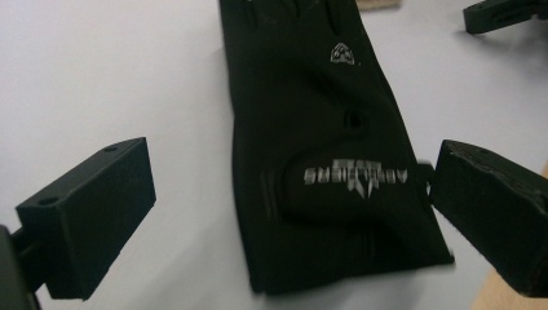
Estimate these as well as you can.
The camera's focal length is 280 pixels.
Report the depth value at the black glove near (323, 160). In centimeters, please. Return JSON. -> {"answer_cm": 12.6}
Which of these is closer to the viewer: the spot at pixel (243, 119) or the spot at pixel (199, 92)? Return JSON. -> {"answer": "spot at pixel (243, 119)"}
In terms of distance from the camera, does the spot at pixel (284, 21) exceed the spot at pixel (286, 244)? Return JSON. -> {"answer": true}
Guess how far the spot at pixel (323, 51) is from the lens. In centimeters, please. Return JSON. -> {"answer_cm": 15.6}
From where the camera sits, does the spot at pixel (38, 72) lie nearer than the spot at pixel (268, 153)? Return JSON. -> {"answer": false}
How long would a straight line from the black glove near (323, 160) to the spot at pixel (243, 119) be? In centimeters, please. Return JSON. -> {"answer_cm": 5.0}
